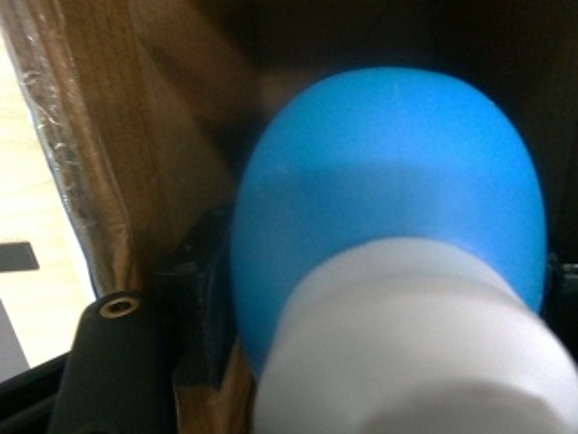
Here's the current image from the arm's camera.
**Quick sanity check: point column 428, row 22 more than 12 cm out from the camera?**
yes

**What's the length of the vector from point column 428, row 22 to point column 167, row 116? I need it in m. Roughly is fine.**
About 0.17 m apart.

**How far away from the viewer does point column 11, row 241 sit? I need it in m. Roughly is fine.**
I'd say 0.29 m.

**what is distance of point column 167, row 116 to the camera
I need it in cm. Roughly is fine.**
The depth is 8 cm.

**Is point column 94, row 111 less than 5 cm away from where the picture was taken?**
no

